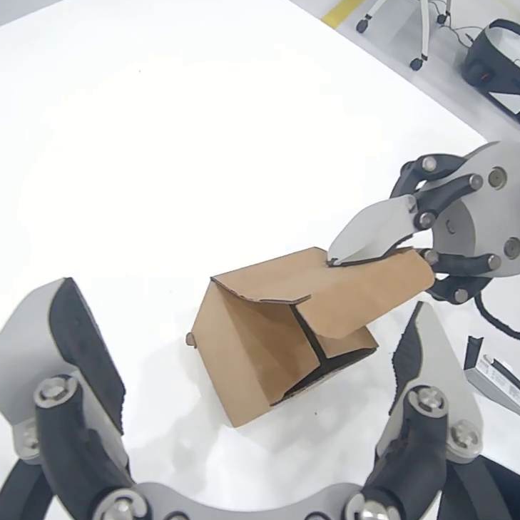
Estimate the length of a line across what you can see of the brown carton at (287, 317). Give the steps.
Physical span ~ 14.1 cm
Opposite edges: (204, 364), (410, 249)
Span in pixels = sqrt((410 - 204)**2 + (364 - 249)**2) = 236 px
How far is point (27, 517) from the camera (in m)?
0.07
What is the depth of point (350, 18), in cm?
198.0
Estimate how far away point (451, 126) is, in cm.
53.3
